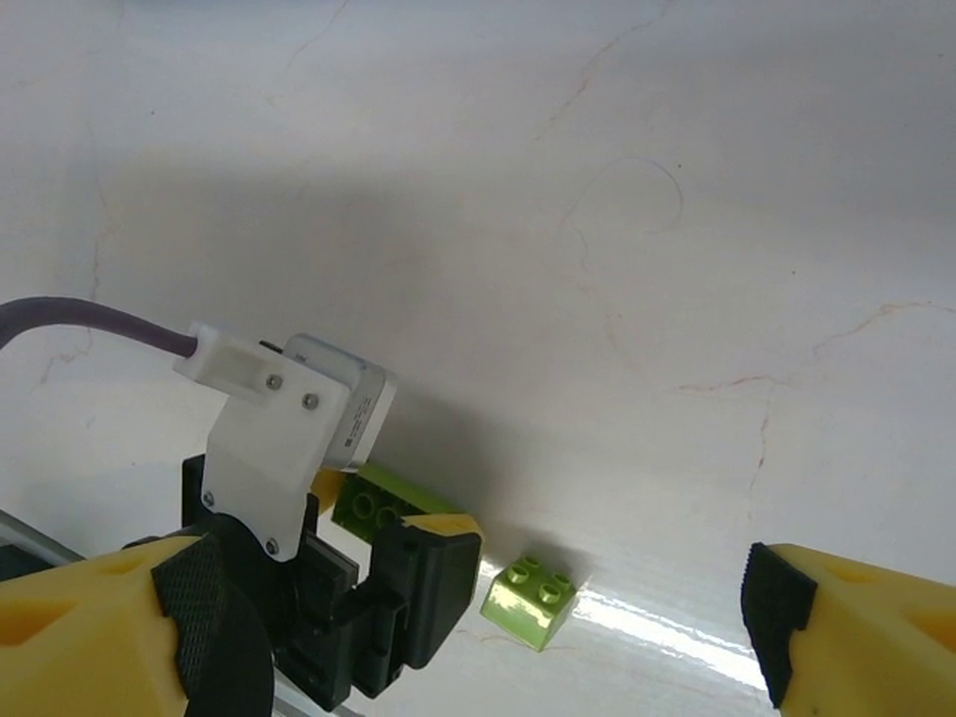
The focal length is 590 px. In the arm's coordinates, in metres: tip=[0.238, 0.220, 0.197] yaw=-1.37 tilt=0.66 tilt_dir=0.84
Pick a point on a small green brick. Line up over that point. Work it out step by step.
Small green brick: at (529, 598)
Going straight down, the gripper lands at: (655, 452)
Offset right in the picture ≈ -0.048 m
Offset up in the picture ≈ -0.063 m
Picture right, in the arm's axes = (cos(yaw), sin(yaw)) = (cos(-1.37), sin(-1.37)) = (0.199, -0.980)
Picture up, in the arm's axes = (-sin(yaw), cos(yaw)) = (0.980, 0.199)
Move = offset right × picture right + offset up × picture up = -0.048 × (0.199, -0.980) + (-0.063) × (0.980, 0.199) = (-0.071, 0.035) m
Goal = tip + move = (0.238, 0.220) + (-0.071, 0.035) = (0.167, 0.255) m
Length of the move = √((-0.071)² + 0.035²) = 0.079 m
Lined up to begin with (within 0.02 m)? 0.079 ≥ 0.02, so no
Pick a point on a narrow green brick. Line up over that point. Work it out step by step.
Narrow green brick: at (377, 499)
Going straight down, the gripper lands at: (655, 452)
Offset right in the picture ≈ -0.132 m
Offset up in the picture ≈ -0.028 m
Picture right, in the arm's axes = (cos(yaw), sin(yaw)) = (cos(-1.37), sin(-1.37)) = (0.199, -0.980)
Picture up, in the arm's axes = (-sin(yaw), cos(yaw)) = (0.980, 0.199)
Move = offset right × picture right + offset up × picture up = -0.132 × (0.199, -0.980) + (-0.028) × (0.980, 0.199) = (-0.054, 0.124) m
Goal = tip + move = (0.238, 0.220) + (-0.054, 0.124) = (0.184, 0.344) m
Length of the move = √((-0.054)² + 0.124²) = 0.135 m
Lined up to begin with (within 0.02 m)? 0.135 ≥ 0.02, so no
